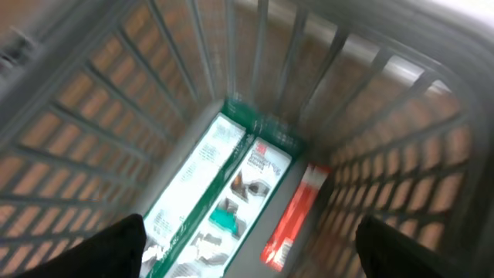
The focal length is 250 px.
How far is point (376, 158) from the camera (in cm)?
26.8
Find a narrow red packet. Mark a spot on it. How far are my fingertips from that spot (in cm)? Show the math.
Where the fingertips would meet: at (246, 228), depth ≈ 9.5 cm
Narrow red packet: at (276, 249), depth ≈ 34.0 cm
Forward = object depth - fingertip depth = 34.0 - 9.5 = 24.5 cm
Right of the fingertips ≈ 3.9 cm
Down from the fingertips ≈ 11.6 cm
Total distance = sqrt(forward^2 + right^2 + down^2) = sqrt(24.5^2 + 3.9^2 + 11.6^2) = 27.4 cm
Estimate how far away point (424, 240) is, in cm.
17.0
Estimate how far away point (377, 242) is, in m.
0.081
